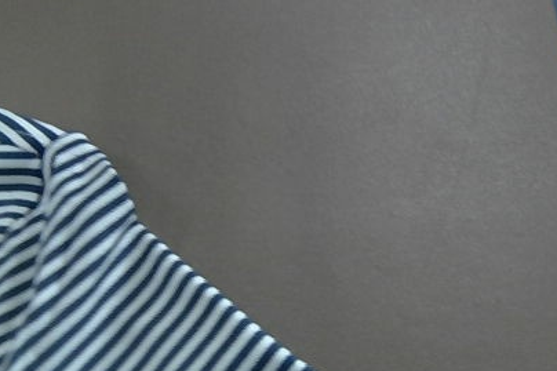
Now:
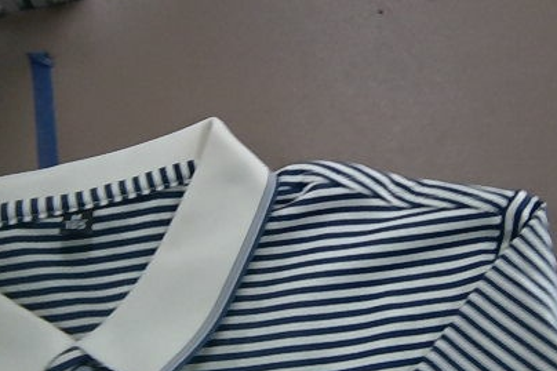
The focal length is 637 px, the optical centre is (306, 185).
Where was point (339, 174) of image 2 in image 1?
out of view
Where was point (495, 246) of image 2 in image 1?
[35, 198]
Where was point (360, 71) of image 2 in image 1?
out of view
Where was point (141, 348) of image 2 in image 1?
out of view
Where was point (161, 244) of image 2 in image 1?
out of view
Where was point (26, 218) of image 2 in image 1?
out of view
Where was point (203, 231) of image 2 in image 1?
out of view
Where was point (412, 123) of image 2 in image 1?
[27, 42]
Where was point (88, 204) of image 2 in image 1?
out of view
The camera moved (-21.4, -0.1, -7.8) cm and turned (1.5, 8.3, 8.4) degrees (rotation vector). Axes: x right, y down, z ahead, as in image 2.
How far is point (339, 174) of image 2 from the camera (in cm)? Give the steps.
In image 1: out of view, so can't triangulate
Depth ≈ 30.0 cm
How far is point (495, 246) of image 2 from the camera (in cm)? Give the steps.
In image 1: (35, 198)
Lens distortion: small
Corrected for the turn = (35, 198) rotated by (-1.5, -8.3, -8.4) degrees = (-76, 266)
Parallax in x = -76 − 495 = -571 px
Pixels from centre = -76 − 306 = -382 px
Depth = (focal length × move right − pixels from centre × move ahead) ÷ parallax = (637 × (-21.4) − (-382) × (-7.8)) ÷ (-571) = (-13631.8 − 2979.6) ÷ (-571) = -16611.4 ÷ (-571) = 29.1 cm
